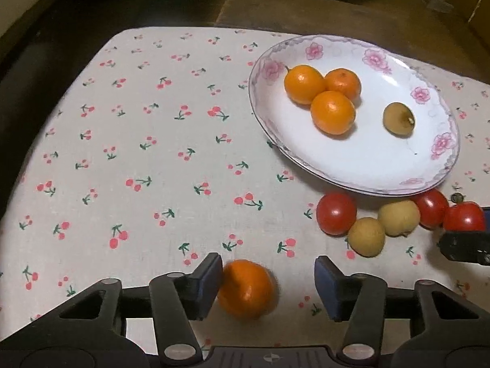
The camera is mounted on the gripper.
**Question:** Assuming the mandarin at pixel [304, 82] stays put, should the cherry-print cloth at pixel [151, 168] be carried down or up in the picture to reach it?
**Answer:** up

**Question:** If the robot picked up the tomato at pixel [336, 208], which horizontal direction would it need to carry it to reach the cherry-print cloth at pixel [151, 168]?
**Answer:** left

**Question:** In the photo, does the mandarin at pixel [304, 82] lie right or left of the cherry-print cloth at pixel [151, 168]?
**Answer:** right

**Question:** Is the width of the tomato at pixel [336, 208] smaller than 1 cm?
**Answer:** No.

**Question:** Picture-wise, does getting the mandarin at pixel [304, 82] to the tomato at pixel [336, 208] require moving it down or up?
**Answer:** down

